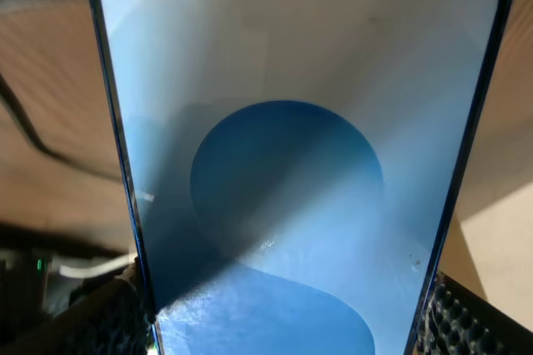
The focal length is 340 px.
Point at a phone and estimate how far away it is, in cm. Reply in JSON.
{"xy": [297, 91], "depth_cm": 6.8}
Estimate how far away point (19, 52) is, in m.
0.159
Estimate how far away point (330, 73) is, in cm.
6.7
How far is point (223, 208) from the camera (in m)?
0.078
